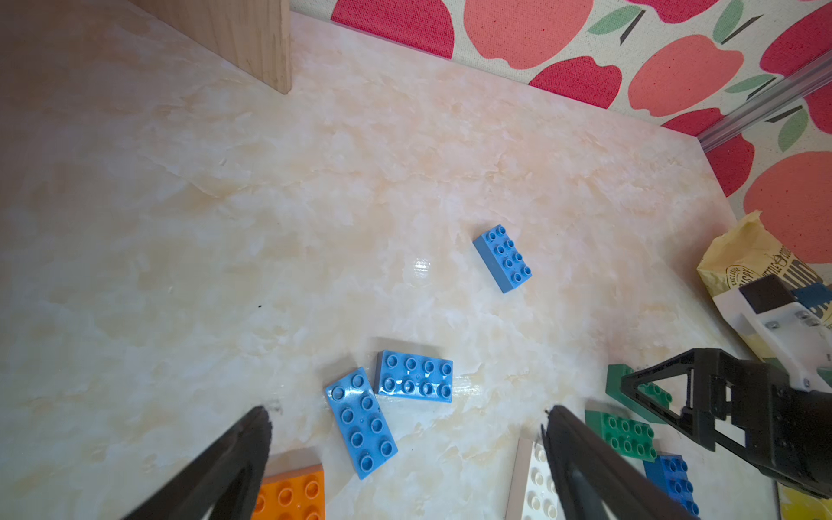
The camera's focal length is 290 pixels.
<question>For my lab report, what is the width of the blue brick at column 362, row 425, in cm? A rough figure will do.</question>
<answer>about 3 cm</answer>
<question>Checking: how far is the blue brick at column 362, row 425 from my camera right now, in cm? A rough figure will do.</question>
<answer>about 22 cm</answer>
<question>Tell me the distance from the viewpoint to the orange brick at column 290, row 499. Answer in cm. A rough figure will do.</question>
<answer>about 19 cm</answer>
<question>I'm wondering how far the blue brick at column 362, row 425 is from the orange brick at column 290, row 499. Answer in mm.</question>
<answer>about 58 mm</answer>
